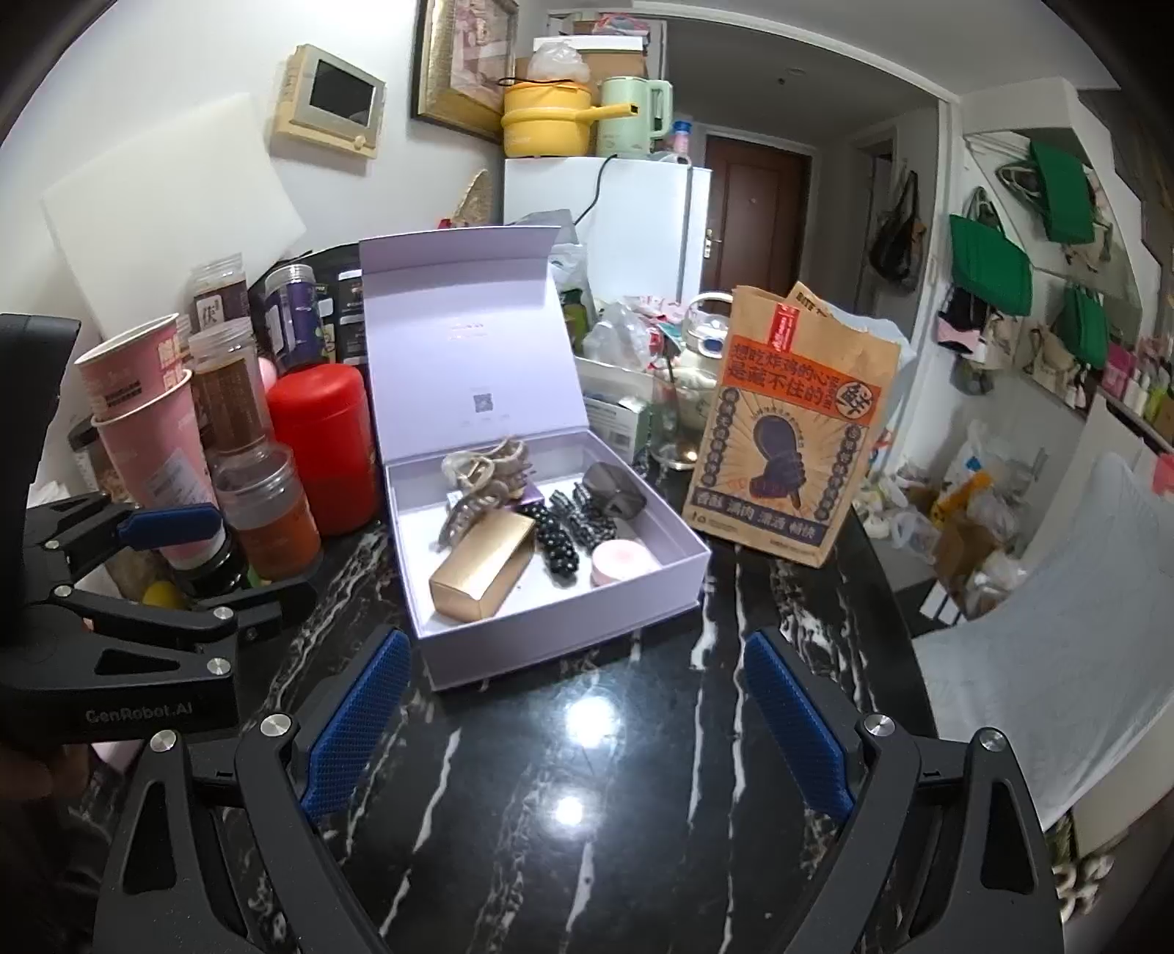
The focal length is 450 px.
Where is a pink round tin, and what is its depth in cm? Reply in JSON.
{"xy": [622, 561], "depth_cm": 37.0}
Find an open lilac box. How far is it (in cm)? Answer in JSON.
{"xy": [573, 638], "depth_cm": 31.4}
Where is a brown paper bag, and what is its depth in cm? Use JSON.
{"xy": [793, 434], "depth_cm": 35.7}
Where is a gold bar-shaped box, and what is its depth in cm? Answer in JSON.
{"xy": [481, 563], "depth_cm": 33.8}
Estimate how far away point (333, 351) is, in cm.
43.1
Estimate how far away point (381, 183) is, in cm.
59.8
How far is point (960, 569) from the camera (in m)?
1.257
